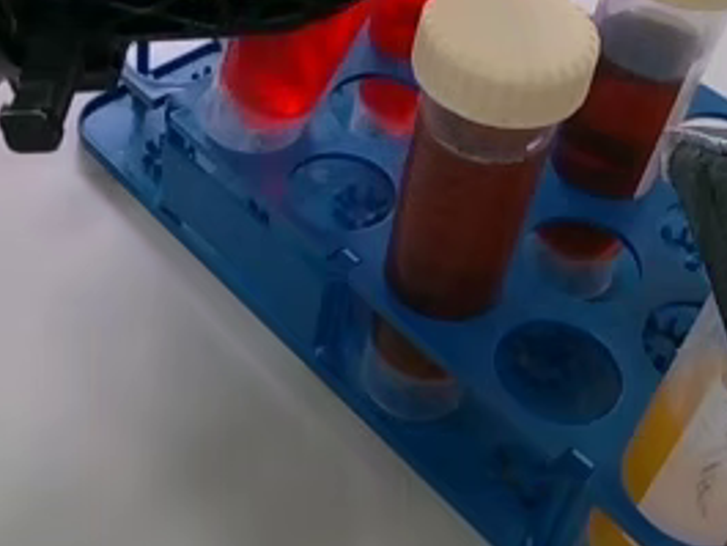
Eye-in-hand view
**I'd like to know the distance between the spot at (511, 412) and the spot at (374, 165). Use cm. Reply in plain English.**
Roughly 7.7 cm in a straight line.

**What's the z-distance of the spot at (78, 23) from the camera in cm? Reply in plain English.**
I'd estimate 23.6 cm.

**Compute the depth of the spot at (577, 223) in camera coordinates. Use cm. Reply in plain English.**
Around 26.4 cm.

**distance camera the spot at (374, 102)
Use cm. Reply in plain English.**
28.9 cm.

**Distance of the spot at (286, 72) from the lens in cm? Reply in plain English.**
The camera is 26.1 cm from the spot at (286, 72).

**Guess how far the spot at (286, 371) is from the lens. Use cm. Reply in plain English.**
It's 29.5 cm away.

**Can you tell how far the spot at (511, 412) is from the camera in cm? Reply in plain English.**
It's about 23.1 cm away.

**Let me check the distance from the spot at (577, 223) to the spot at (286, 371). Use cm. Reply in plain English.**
Roughly 8.7 cm in a straight line.

